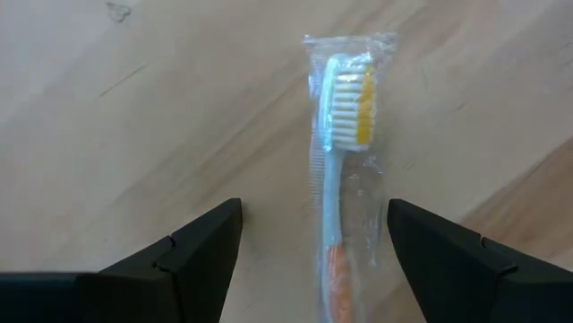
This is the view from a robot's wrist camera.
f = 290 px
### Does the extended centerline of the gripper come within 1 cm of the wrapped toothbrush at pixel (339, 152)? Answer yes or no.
No

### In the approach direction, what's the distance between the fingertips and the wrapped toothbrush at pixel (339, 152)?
0.5 cm

